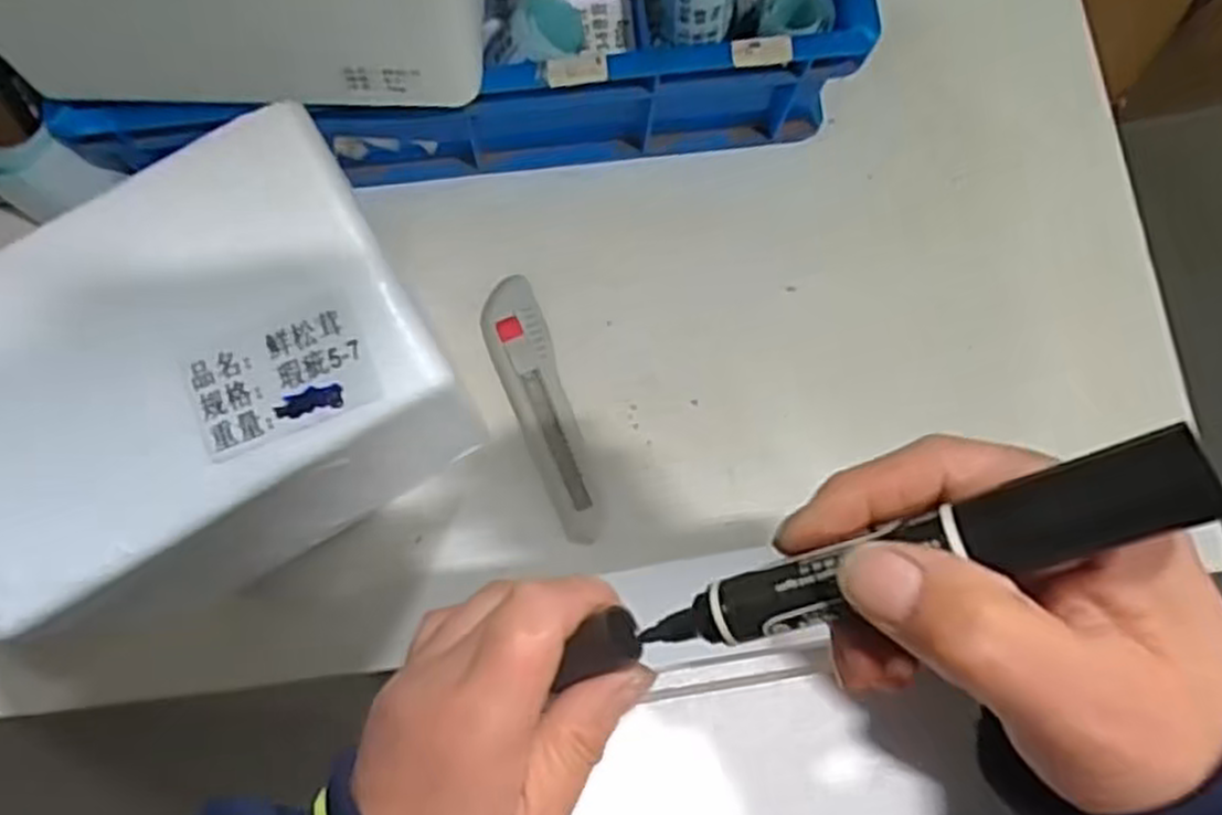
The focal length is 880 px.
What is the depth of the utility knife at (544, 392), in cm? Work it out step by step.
Edges: (499, 282), (587, 543)
Real size across the view ≈ 16.2 cm
Size in the image = sqrt((587 - 499)^2 + (543 - 282)^2) = 275 px
Distance = focal length * real size / size in the image = 880 * 16.2 / 275 = 51.8 cm
